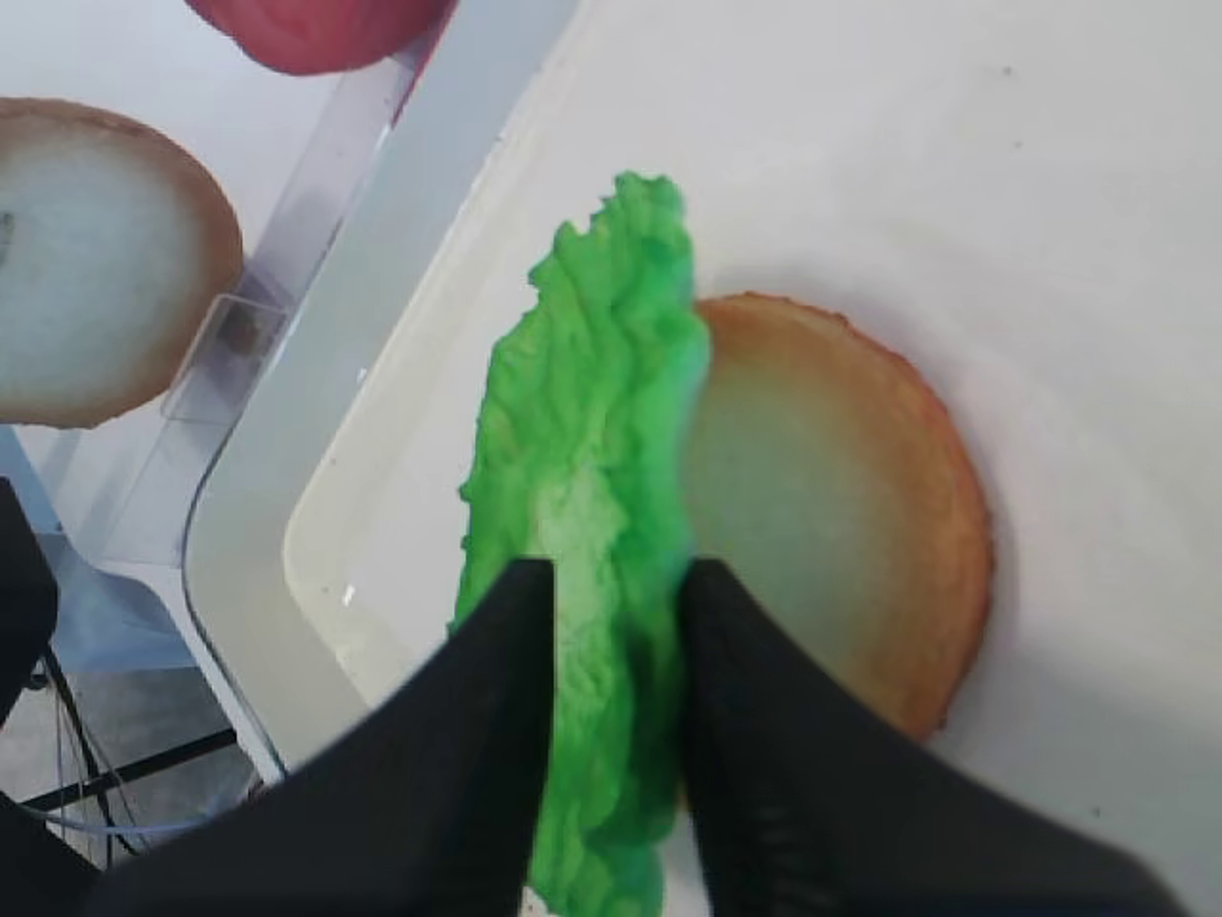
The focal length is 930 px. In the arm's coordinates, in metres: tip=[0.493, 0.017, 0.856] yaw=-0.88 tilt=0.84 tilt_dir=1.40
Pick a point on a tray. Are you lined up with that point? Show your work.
Tray: at (986, 180)
Where the gripper would land if it went straight down: (612, 620)
Offset right in the picture ≈ 0.037 m
Offset up in the picture ≈ 0.078 m
Picture right, in the arm's axes = (cos(yaw), sin(yaw)) = (cos(-0.88), sin(-0.88)) = (0.637, -0.771)
Picture up, in the arm's axes = (-sin(yaw), cos(yaw)) = (0.771, 0.637)
Move = offset right · picture right + offset up · picture up = 0.037 · (0.637, -0.771) + 0.078 · (0.771, 0.637) = (0.084, 0.021) m
Target = tip + move = (0.493, 0.017) + (0.084, 0.021) = (0.577, 0.038) m
Length of the move = √(0.084² + 0.021²) = 0.087 m
Lined up (within 0.02 m)? 0.087 ≥ 0.02, so no
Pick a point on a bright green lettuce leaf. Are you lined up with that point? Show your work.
Bright green lettuce leaf: at (596, 381)
Where the gripper would land if it went straight down: (612, 620)
Offset right in the picture ≈ 0.001 m
Offset up in the picture ≈ 0.031 m
Picture right, in the arm's axes = (cos(yaw), sin(yaw)) = (cos(-0.88), sin(-0.88)) = (0.637, -0.771)
Picture up, in the arm's axes = (-sin(yaw), cos(yaw)) = (0.771, 0.637)
Move = offset right · picture right + offset up · picture up = 0.001 · (0.637, -0.771) + 0.031 · (0.771, 0.637) = (0.025, 0.019) m
Target = tip + move = (0.493, 0.017) + (0.025, 0.019) = (0.518, 0.036) m
Length of the move = √(0.025² + 0.019²) = 0.031 m
Lined up (within 0.02 m)? 0.031 ≥ 0.02, so no
